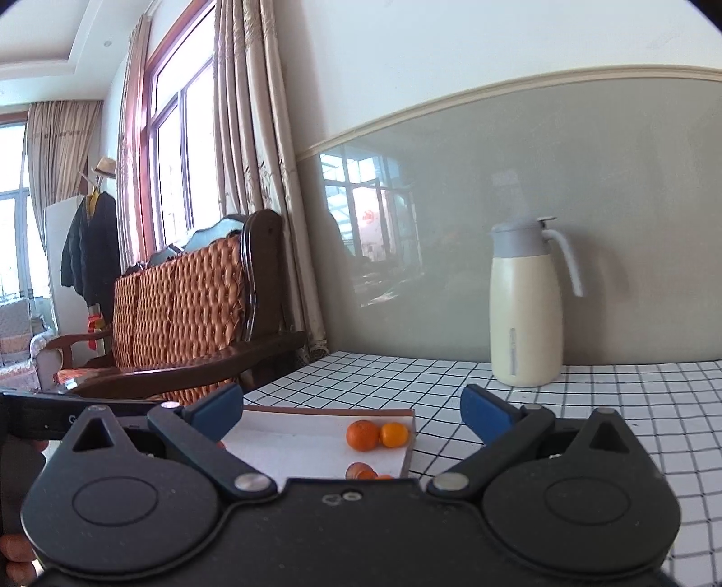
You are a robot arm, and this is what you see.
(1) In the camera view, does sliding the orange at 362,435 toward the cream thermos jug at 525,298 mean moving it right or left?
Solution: right
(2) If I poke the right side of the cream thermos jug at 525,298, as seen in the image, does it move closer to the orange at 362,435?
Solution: yes
